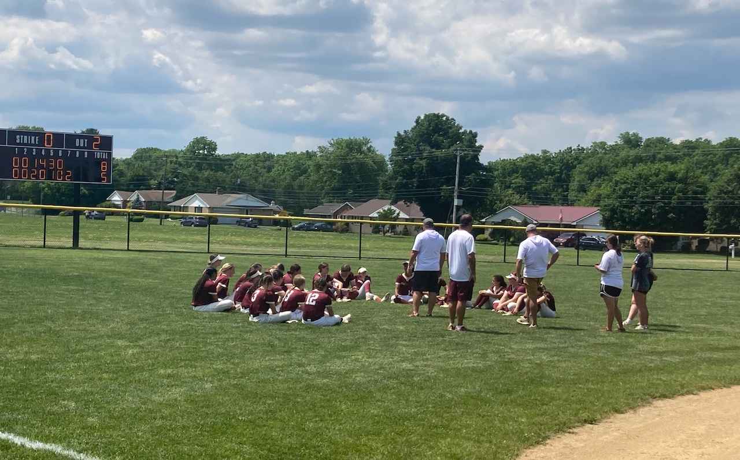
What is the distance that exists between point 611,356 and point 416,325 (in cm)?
342

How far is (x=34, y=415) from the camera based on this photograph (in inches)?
240

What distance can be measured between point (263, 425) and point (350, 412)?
885mm

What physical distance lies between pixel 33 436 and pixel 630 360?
7293 mm

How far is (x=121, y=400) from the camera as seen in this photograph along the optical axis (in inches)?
261

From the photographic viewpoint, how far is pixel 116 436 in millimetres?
5648

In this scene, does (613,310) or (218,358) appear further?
(613,310)

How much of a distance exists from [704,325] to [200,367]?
32.2ft

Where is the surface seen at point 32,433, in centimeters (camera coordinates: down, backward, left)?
(163, -562, 270)

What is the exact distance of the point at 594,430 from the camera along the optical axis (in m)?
6.55

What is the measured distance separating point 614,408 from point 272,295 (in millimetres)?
6357

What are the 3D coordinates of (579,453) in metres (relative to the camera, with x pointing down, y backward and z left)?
(1.88, -5.93, -1.76)

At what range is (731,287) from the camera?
22219 millimetres

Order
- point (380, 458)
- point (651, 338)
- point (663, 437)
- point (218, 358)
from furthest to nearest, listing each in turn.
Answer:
point (651, 338) → point (218, 358) → point (663, 437) → point (380, 458)

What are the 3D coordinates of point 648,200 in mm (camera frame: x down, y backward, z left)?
(-2864, -69062, -27308)

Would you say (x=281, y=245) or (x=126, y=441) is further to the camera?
(x=281, y=245)

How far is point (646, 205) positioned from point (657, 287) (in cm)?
5083

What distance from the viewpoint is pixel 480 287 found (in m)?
20.8

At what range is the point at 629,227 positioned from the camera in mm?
67250

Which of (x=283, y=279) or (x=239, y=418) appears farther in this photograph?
(x=283, y=279)

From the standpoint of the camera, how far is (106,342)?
946 cm

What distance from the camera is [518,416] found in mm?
6703

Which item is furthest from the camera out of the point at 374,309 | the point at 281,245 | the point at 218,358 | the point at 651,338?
the point at 281,245
